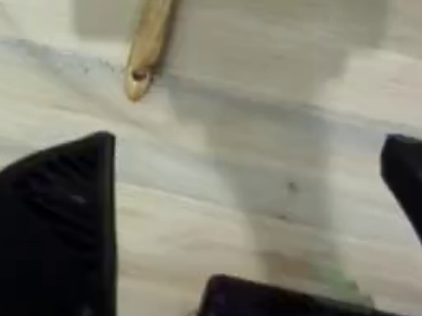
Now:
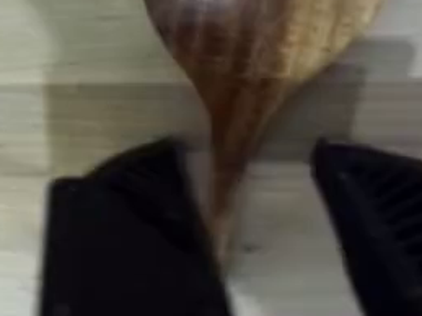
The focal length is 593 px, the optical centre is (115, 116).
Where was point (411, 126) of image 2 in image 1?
out of view
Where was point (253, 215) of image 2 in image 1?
out of view
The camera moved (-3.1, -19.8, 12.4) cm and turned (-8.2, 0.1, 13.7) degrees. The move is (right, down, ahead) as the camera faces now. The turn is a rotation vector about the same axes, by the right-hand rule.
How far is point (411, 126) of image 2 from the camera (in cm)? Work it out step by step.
In image 1: out of view, so can't triangulate
Depth ~ 20.4 cm
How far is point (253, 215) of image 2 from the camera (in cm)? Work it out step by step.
In image 1: out of view, so can't triangulate
Depth ~ 22.6 cm
